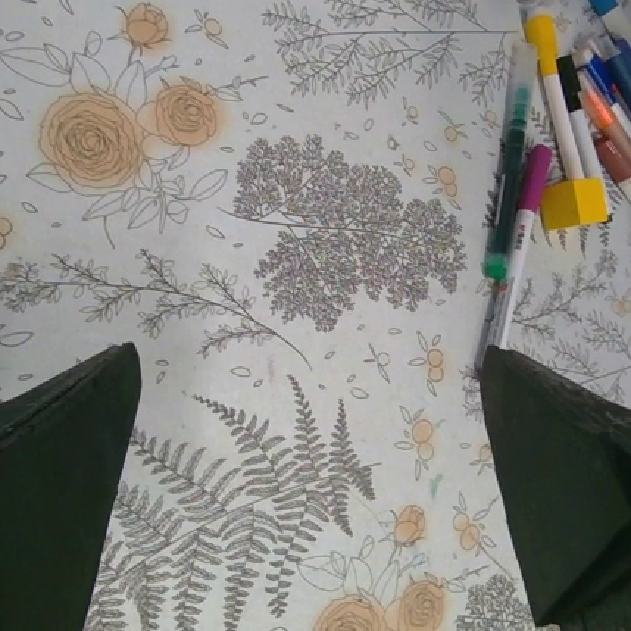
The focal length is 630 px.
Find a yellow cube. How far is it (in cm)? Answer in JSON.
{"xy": [574, 200], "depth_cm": 34.8}
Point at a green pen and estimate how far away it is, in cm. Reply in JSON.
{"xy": [521, 78], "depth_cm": 36.4}
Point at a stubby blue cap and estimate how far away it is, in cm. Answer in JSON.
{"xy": [603, 6], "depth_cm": 41.2}
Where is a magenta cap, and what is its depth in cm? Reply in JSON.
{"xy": [539, 156], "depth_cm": 35.9}
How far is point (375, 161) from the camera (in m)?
0.31
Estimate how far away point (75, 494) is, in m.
0.11
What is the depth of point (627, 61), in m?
0.41
